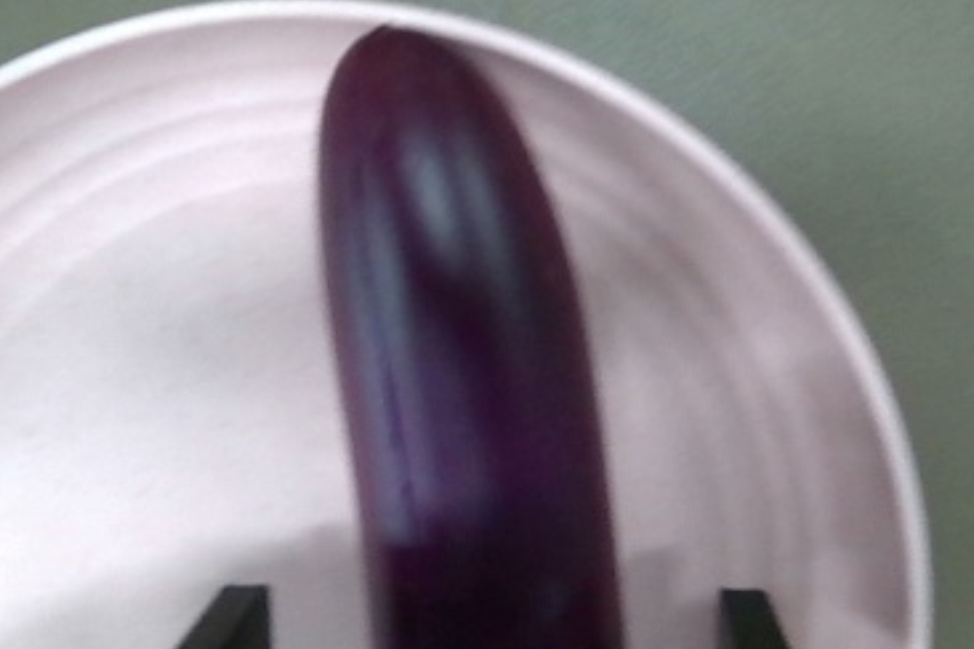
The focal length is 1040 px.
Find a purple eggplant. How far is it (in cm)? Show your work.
Location: (472, 442)
Opposite edges: (352, 465), (598, 437)
Size in pixels = √((598 - 352)² + (465 - 437)²) = 248 px
Physical size ≈ 3.6 cm
Depth = focal length × physical size / size in pixels = 1040 × 3.6 / 248 = 15.1 cm
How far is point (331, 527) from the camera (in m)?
0.18
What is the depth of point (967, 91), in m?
0.19
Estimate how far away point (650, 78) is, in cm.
18.6
